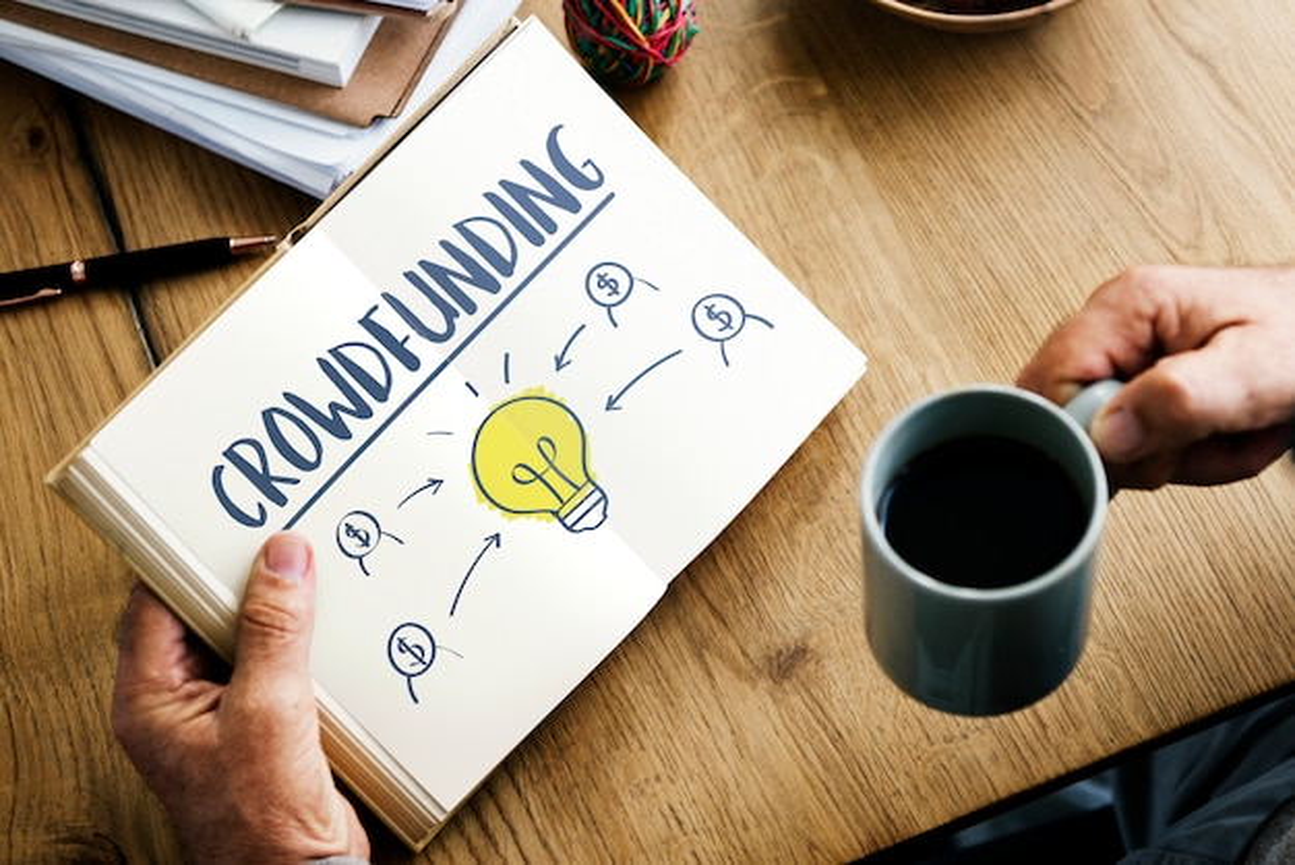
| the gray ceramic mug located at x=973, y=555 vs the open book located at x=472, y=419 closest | the gray ceramic mug |
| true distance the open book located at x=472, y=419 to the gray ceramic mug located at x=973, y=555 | 0.232 m |
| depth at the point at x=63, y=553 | 0.981 m |
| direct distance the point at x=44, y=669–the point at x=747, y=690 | 0.295 m |
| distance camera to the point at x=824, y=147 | 1.049 m |
